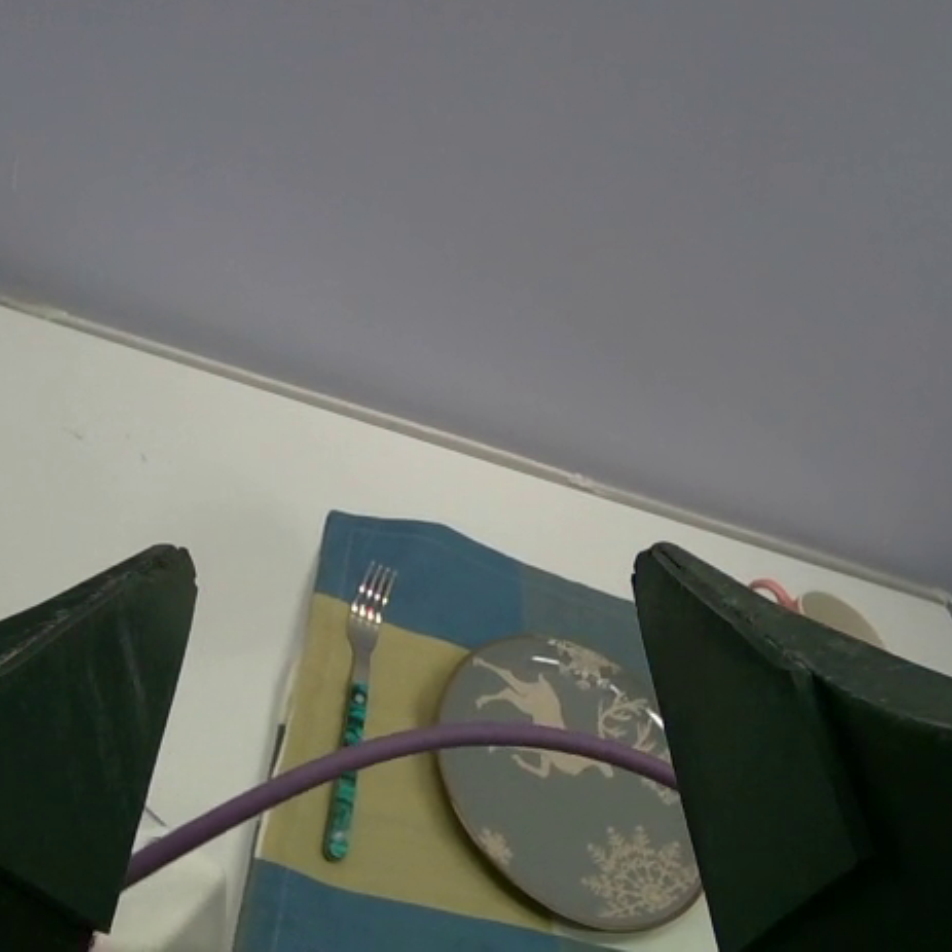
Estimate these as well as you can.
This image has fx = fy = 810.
The gap from the gripper tips to the cloth at (414, 889) is around 15 in.
